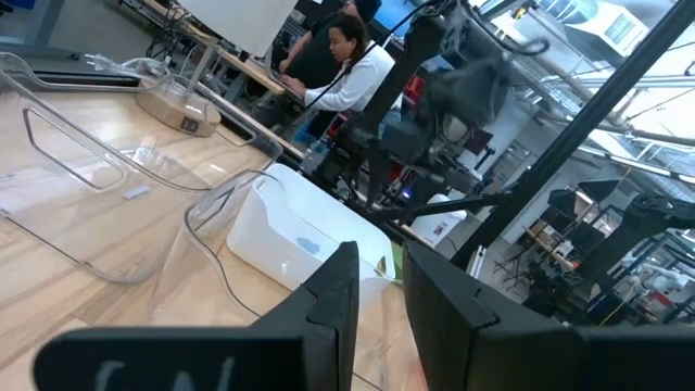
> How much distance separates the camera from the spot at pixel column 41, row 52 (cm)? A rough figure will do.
259 cm.
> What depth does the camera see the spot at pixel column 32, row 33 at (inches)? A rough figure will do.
103 in.
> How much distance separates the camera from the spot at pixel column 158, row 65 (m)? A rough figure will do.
0.64 m.
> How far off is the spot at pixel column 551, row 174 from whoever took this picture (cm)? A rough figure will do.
75 cm.
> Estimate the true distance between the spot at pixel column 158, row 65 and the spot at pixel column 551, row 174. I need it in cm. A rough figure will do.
82 cm.
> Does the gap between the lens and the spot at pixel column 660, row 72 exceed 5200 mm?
No.
